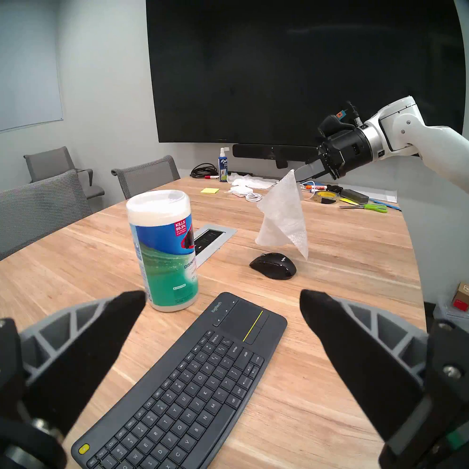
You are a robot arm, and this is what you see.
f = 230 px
How far does the black Logitech mouse extend at its longest? (Unit: cm) Leave out the unit.
Answer:
8.9
From this photo, how wide is the black Logitech mouse? (Unit: cm) Leave out the unit.
Answer:
6.2
Which has the larger distance to the camera, the disinfecting wipe at column 160, row 219 or the keyboard?
Answer:
disinfecting wipe
